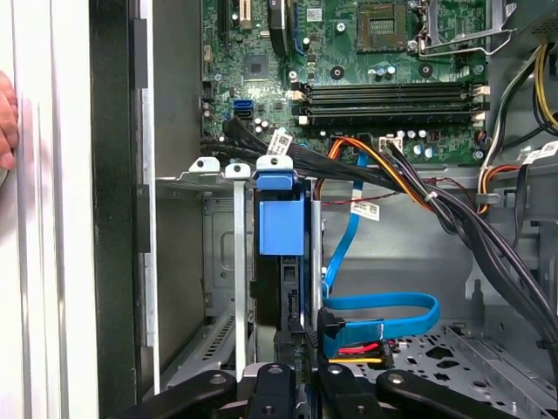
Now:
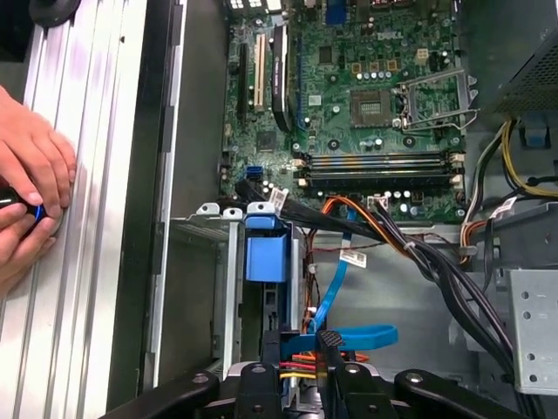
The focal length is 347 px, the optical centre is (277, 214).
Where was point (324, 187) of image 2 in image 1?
[328, 125]
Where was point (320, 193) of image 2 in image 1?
[323, 132]
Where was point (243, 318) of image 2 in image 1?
[257, 297]
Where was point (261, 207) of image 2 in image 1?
[274, 162]
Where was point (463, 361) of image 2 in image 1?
[467, 309]
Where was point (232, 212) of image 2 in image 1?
[237, 169]
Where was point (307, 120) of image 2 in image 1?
[306, 40]
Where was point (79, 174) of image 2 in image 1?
[22, 107]
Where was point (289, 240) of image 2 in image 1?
[309, 203]
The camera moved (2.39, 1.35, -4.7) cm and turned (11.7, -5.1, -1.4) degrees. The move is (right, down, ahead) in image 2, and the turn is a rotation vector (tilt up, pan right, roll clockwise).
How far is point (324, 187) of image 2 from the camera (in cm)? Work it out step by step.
In image 1: (328, 125)
Lens distortion: small
Corrected for the turn = (328, 125) rotated by (-11.7, 5.1, 1.4) degrees = (359, 199)
Disparity in x = 359 - 324 = 35 px
Pixels from centre = 359 - 277 = 82 px
Depth = (focal length · move right - pixels from centre · move ahead) / disparity = (347 · 2.39 - 82 · (-4.7)) / 35 = (829.33 - (-385.4)) / 35 = 1214.73 / 35 = 34.7 cm
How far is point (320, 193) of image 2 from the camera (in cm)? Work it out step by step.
In image 1: (323, 132)
Lens distortion: small
Corrected for the turn = (323, 132) rotated by (-11.7, 5.1, 1.4) degrees = (354, 205)
Disparity in x = 354 - 320 = 34 px
Pixels from centre = 354 - 277 = 77 px
Depth = (focal length · move right - pixels from centre · move ahead) / disparity = (347 · 2.39 - 77 · (-4.7)) / 34 = (829.33 - (-361.9)) / 34 = 1191.23 / 34 = 35.0 cm
